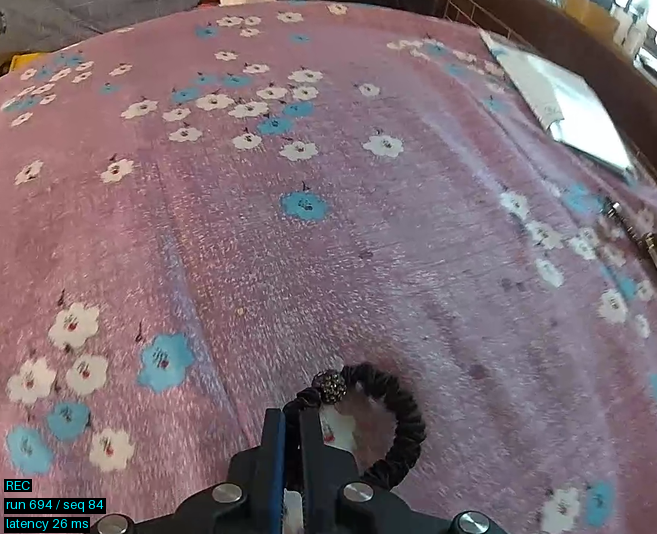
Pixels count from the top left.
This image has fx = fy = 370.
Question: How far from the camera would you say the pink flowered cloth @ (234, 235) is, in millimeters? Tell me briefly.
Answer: Somewhere near 175 mm.

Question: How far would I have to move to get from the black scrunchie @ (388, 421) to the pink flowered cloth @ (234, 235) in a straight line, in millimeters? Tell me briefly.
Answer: 110 mm

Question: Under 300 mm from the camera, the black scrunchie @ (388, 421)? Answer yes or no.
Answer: yes

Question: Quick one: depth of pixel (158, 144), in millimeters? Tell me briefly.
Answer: Maybe 209 mm.

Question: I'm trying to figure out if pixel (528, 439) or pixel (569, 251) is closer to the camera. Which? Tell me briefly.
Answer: Closer: pixel (528, 439)

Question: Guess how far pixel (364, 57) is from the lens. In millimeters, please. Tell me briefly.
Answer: I'd estimate 303 mm.

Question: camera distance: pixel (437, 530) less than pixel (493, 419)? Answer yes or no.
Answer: yes

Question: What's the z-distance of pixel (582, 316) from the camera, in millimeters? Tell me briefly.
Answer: 178 mm from the camera.

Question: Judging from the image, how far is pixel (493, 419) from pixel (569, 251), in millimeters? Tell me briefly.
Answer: About 131 mm, straight-line.

